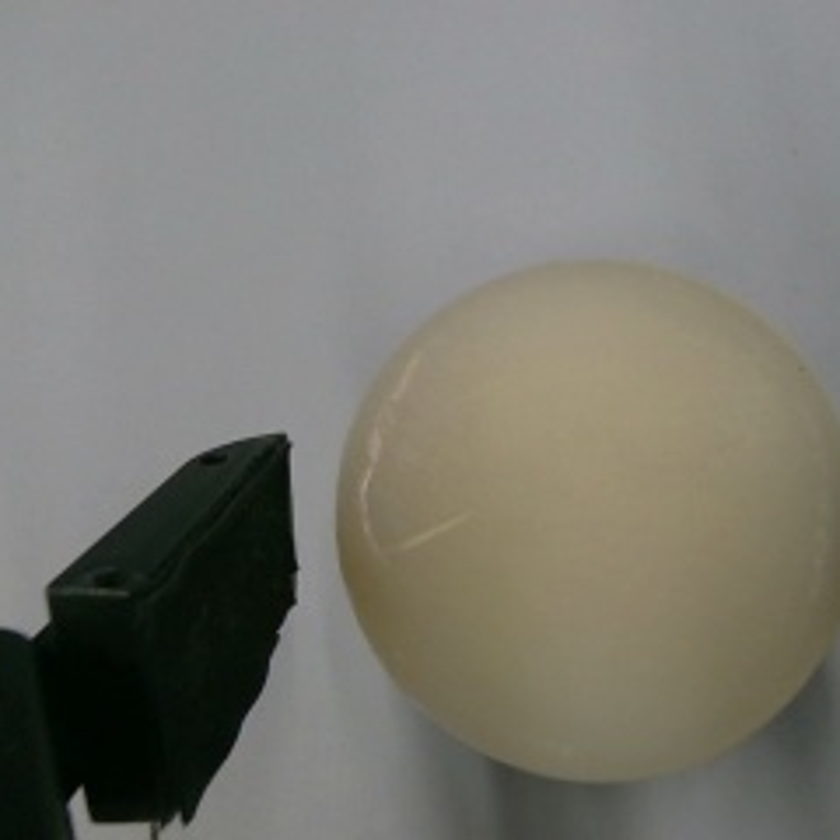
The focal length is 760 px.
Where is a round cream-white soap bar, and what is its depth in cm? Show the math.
Location: (600, 498)
Opposite edges: (413, 335), (782, 703)
Apparent size = √((782 - 413)² + (703 - 335)²) = 521 px
Real size ≈ 6.1 cm
Depth = focal length · real size / apparent size = 760 · 6.1 / 521 = 8.9 cm
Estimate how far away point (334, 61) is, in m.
0.14
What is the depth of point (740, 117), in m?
0.13
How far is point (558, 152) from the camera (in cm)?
13.3
